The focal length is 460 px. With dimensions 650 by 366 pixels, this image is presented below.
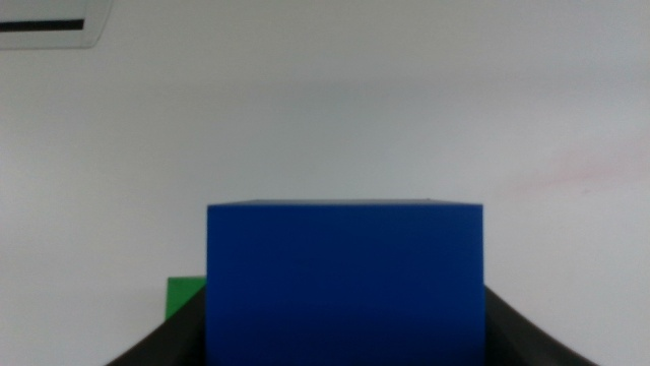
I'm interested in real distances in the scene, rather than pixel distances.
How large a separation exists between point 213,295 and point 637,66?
36.1 cm

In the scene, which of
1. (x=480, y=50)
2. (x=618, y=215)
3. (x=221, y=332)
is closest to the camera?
(x=221, y=332)

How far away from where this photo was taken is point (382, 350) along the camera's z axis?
0.09 metres

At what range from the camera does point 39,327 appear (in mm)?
320

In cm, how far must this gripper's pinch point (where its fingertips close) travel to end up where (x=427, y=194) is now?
21.7

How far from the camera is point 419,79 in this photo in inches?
13.48

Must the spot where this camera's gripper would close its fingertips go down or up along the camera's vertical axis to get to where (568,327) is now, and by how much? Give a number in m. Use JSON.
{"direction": "down", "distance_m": 0.059}

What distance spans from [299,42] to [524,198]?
0.20m

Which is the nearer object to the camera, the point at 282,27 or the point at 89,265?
the point at 89,265

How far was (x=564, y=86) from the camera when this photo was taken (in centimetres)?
33.0

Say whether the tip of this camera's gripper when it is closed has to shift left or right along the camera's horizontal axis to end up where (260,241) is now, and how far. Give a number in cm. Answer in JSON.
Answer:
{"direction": "left", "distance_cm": 1.8}

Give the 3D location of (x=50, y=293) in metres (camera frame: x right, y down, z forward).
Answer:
(-0.188, 0.076, 0.324)

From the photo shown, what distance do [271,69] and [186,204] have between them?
0.398 ft

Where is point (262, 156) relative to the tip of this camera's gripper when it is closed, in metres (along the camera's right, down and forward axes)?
(-0.048, -0.054, 0.221)

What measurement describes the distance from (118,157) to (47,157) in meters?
0.05

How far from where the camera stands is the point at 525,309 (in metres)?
0.30

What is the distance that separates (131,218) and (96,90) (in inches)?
4.17

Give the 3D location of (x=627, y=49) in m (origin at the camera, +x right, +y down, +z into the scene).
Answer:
(0.223, -0.098, 0.331)

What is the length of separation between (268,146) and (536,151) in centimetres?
19.0

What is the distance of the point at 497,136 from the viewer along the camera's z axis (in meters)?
0.33

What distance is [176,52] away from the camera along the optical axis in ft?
1.19

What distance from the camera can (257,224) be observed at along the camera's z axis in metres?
0.09

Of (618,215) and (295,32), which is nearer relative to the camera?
(618,215)

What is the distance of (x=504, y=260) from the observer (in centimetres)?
30.8

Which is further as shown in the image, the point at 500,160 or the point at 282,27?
the point at 282,27

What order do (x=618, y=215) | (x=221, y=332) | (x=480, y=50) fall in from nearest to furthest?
(x=221, y=332) → (x=618, y=215) → (x=480, y=50)

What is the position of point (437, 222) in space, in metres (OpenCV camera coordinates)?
(0.022, 0.007, 0.085)
